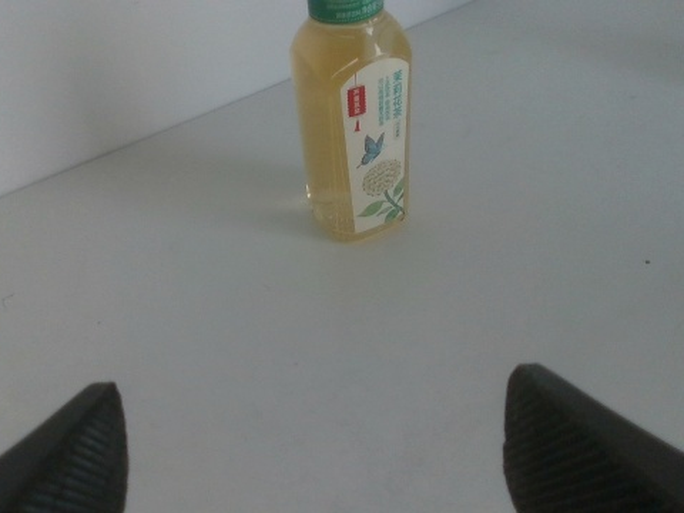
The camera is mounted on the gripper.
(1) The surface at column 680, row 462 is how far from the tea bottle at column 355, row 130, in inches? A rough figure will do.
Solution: I'd say 11 in.
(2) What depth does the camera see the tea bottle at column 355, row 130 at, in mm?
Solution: 357 mm.
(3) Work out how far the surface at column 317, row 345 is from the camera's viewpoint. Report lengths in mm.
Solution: That's 373 mm.
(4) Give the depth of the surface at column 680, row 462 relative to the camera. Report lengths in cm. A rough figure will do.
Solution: Its depth is about 8 cm.
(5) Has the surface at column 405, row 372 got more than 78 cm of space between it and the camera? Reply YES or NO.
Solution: NO
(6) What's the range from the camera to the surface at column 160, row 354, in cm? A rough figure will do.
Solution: Estimated at 38 cm.
